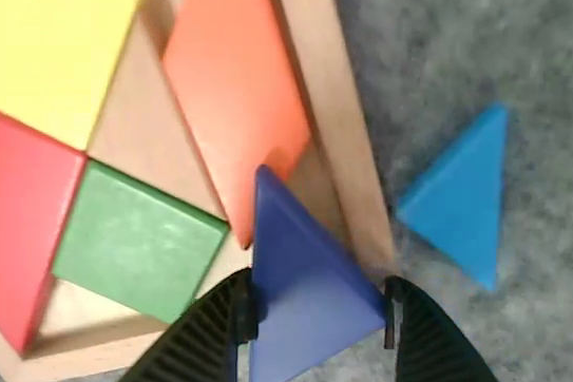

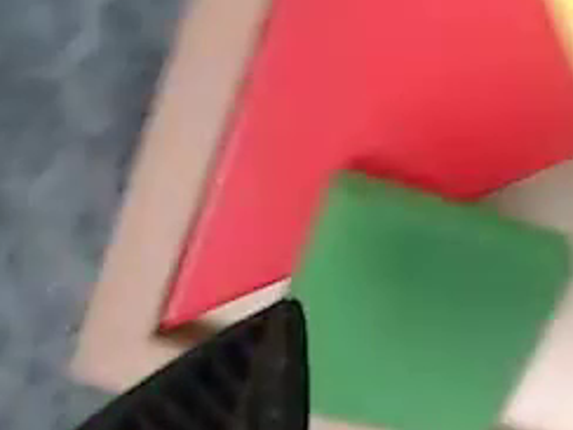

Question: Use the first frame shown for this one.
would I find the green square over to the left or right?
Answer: left

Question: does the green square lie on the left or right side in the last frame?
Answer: right

